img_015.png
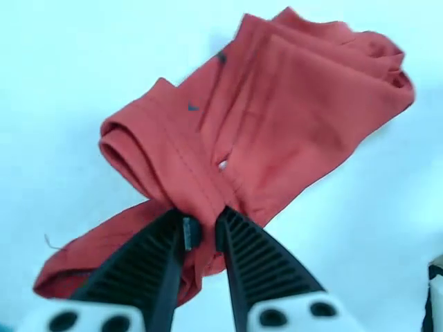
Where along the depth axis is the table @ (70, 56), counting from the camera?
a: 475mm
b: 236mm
b

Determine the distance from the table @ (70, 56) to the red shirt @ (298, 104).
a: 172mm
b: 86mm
a

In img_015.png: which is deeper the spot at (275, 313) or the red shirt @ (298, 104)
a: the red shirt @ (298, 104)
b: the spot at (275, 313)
a

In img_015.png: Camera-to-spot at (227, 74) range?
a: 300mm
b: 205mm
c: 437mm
b

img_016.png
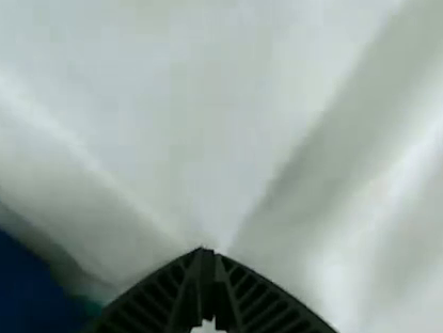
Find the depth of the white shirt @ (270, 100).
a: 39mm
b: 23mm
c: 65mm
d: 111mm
d

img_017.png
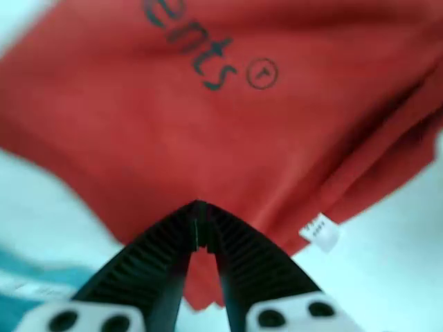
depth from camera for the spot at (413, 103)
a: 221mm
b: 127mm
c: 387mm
b

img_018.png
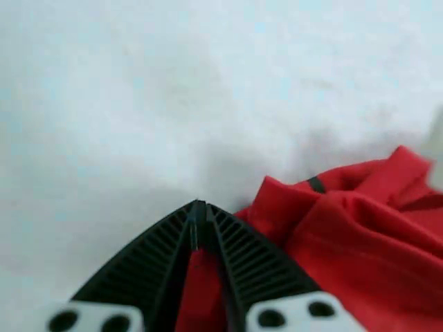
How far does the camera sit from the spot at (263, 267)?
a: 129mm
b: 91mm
b

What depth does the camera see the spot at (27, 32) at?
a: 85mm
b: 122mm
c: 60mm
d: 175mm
b

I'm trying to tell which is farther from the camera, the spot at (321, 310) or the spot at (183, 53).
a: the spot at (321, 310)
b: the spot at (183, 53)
b

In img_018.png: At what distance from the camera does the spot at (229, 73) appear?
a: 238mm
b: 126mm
b

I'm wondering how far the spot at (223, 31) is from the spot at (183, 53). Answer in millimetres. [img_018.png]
18mm

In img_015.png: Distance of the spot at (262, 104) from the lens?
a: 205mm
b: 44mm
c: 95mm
a

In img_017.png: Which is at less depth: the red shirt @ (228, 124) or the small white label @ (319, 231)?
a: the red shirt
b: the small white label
a

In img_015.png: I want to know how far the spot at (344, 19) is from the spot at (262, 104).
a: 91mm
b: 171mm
a

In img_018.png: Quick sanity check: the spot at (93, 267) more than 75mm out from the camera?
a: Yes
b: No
a

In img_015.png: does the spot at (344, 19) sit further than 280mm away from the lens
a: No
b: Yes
a

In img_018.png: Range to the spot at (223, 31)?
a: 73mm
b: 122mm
b

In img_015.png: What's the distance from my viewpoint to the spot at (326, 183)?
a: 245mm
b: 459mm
a

